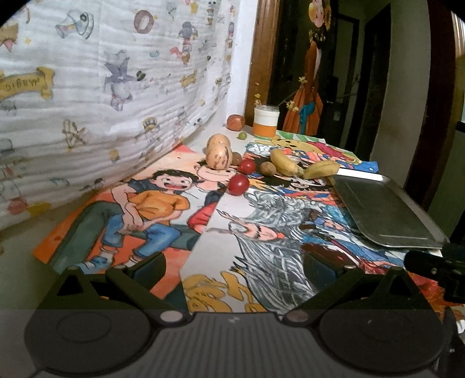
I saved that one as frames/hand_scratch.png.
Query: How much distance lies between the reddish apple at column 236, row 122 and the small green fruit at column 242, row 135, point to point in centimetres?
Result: About 10.9 centimeters apart.
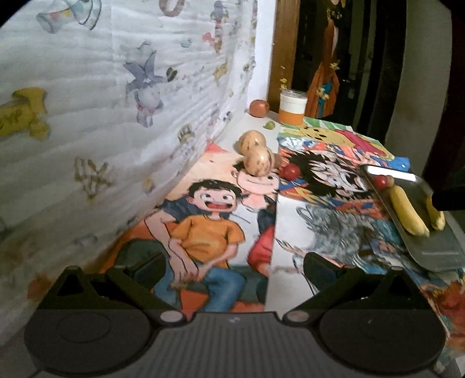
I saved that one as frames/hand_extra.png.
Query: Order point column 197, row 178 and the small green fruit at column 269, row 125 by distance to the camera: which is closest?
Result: Point column 197, row 178 sits closer.
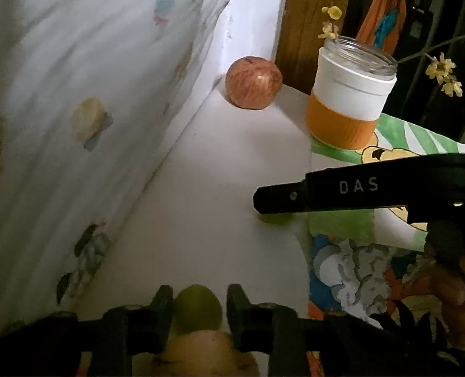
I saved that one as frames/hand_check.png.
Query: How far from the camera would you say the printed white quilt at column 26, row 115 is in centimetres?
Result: Close to 7.6 centimeters.
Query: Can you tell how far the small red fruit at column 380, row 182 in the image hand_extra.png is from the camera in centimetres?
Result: Looks like 35.3 centimeters.
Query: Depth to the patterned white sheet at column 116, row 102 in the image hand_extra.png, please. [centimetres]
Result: Depth: 12.5 centimeters.
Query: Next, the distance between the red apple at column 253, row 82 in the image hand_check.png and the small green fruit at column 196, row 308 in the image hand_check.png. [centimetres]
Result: Around 26.0 centimeters, point to point.
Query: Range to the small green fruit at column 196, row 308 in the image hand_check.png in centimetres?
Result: The camera is 14.5 centimeters from the small green fruit at column 196, row 308 in the image hand_check.png.
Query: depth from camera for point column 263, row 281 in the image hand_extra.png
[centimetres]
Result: The camera is 19.4 centimeters from point column 263, row 281 in the image hand_extra.png.
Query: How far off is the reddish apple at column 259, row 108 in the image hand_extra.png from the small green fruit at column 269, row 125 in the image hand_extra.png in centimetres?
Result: 10.9 centimeters or so.
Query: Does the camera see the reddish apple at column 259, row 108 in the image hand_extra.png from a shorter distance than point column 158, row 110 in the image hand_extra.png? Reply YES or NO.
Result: NO.
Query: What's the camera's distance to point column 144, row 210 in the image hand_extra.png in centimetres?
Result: Roughly 20.4 centimeters.
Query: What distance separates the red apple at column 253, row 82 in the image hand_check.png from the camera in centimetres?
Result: Looks like 33.3 centimeters.
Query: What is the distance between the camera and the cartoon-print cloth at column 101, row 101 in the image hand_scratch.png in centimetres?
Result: 18.5 centimeters from the camera.
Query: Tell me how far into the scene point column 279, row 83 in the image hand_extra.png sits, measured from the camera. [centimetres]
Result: 64.6 centimeters or so.
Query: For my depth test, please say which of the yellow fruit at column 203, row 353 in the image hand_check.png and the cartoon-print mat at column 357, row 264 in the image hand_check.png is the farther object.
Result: Probably the cartoon-print mat.
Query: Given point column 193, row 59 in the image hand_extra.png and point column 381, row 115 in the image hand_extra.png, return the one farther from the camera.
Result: My answer is point column 381, row 115 in the image hand_extra.png.
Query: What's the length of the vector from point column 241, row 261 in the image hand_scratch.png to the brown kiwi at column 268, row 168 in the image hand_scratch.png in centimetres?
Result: Straight line: 23.5 centimeters.
